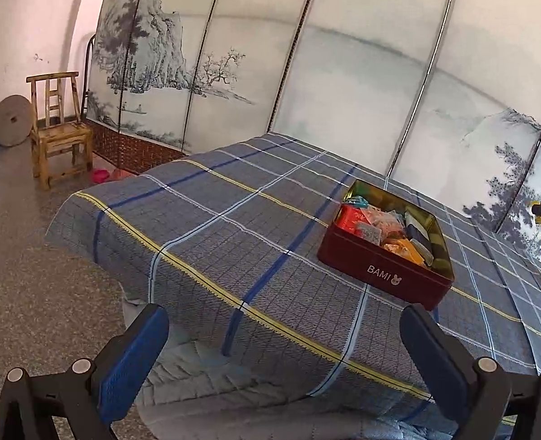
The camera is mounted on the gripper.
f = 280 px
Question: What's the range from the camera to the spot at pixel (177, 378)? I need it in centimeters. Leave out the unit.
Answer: 45.2

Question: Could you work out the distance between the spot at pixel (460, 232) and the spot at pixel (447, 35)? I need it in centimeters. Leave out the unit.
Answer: 69.5

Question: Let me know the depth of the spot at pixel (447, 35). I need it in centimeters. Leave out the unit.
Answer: 66.0

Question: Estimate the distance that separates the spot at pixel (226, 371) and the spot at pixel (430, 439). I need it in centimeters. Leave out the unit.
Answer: 28.7

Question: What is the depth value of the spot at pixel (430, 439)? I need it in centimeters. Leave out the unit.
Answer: 21.5

